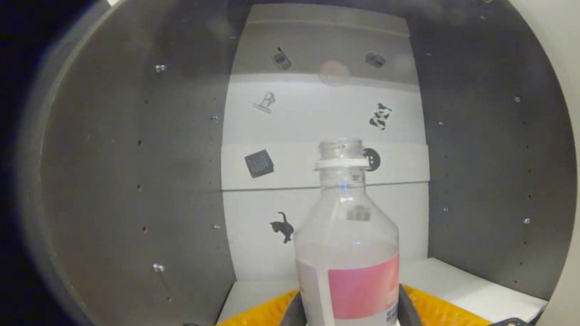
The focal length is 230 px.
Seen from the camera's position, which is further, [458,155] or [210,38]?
[458,155]

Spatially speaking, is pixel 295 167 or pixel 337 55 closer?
pixel 295 167

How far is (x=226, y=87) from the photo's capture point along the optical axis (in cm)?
36.8

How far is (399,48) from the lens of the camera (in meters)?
0.405

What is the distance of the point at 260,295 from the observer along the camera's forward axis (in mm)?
282

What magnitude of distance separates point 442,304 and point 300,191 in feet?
0.930

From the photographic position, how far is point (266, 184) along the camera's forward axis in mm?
355

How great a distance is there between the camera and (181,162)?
0.214m

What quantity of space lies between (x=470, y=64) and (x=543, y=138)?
0.598 ft

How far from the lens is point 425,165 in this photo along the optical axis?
0.359 meters

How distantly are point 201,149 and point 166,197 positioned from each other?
0.349ft

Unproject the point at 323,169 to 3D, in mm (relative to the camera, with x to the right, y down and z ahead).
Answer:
(17, 4, 116)

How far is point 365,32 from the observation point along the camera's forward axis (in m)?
0.411

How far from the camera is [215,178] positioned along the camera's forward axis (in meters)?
0.329

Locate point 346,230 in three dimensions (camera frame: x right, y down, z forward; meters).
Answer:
(0.025, 0.036, 0.097)

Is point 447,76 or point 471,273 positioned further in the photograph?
point 447,76

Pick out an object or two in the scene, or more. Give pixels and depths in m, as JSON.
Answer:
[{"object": "bottle", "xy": [348, 271], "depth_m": 0.089}, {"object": "white cabinet shelf", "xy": [466, 288], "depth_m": 0.190}]

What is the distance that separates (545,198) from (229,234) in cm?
44.5
